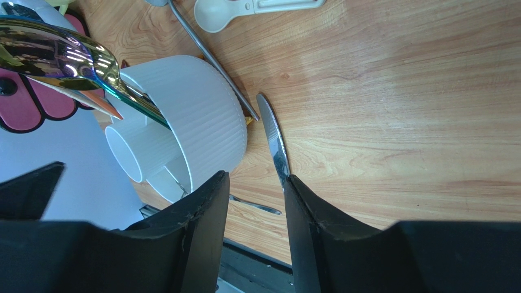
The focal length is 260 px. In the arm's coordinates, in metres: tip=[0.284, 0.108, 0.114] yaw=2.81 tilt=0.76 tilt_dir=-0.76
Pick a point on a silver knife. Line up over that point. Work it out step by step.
Silver knife: at (274, 134)
Going straight down, the gripper lands at: (339, 112)
Offset right in the image ~ -0.065 m
Offset up in the image ~ -0.046 m
Image right, in the arm's axes = (cos(yaw), sin(yaw)) = (cos(2.81), sin(2.81)) = (-0.946, 0.326)
Image up, in the arm's axes = (-sin(yaw), cos(yaw)) = (-0.326, -0.946)
Move = offset right * image right + offset up * image up = -0.065 * (-0.946, 0.326) + (-0.046) * (-0.326, -0.946) = (0.076, 0.022) m
New position = tip + move = (0.284, 0.108) + (0.076, 0.022) = (0.360, 0.130) m
Length of the move = sqrt(0.076**2 + 0.022**2) = 0.079 m
Lined up before moving (within 0.02 m)? 0.079 >= 0.02, so no
